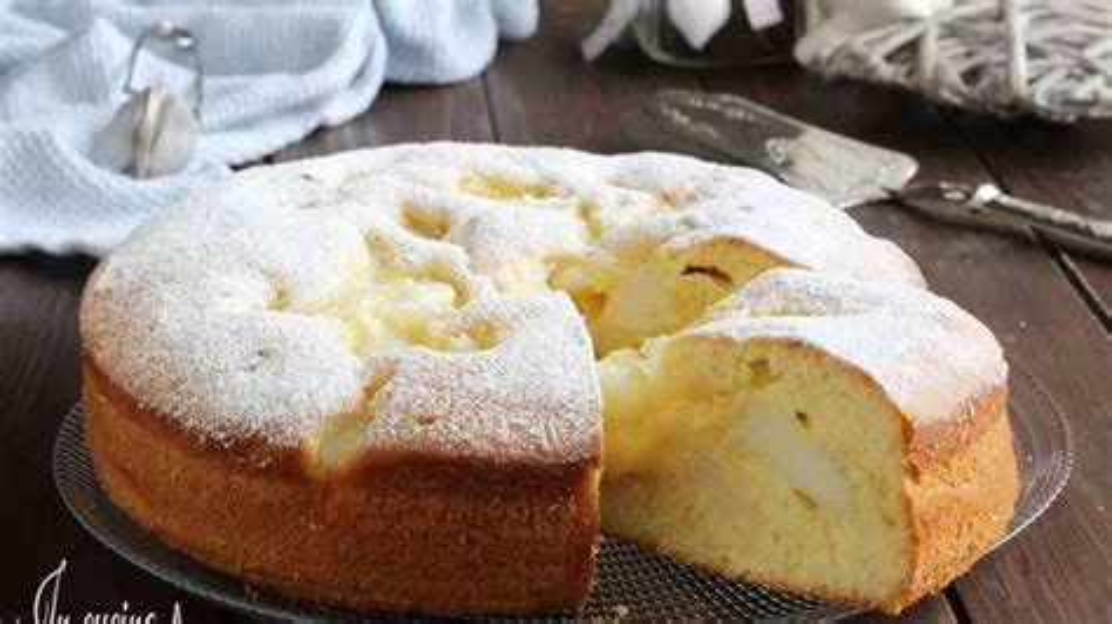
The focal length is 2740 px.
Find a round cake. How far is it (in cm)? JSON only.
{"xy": [510, 376], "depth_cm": 71.4}
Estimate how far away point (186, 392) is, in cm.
72.3
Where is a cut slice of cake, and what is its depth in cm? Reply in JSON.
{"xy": [812, 439], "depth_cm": 72.6}
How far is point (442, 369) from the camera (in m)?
0.718
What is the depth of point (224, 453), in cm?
70.9
